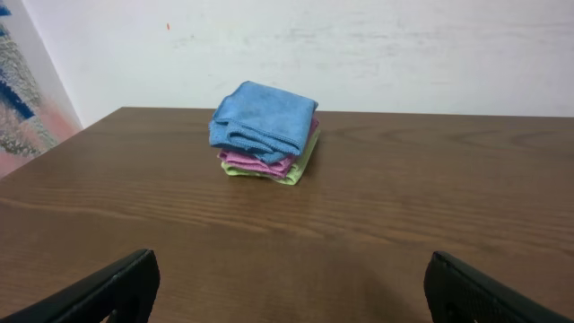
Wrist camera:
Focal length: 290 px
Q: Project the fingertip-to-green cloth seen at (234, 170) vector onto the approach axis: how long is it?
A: approximately 305 mm
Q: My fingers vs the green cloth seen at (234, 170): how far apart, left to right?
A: left by 80 mm
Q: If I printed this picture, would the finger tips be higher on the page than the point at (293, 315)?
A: yes
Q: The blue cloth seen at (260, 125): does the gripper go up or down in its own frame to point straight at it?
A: down
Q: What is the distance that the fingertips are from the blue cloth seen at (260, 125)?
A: approximately 293 mm
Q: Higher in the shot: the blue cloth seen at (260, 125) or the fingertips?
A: the blue cloth seen at (260, 125)
